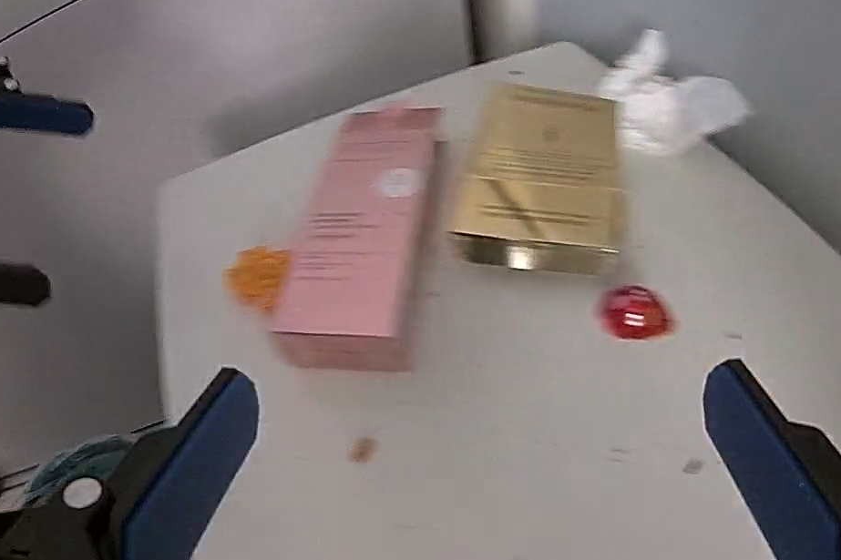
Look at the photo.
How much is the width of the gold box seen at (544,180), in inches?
3.0 in
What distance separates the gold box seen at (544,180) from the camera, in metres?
0.260 m
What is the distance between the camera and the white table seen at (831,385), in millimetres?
197 mm
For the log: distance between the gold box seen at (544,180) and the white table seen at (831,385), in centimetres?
16.1 cm
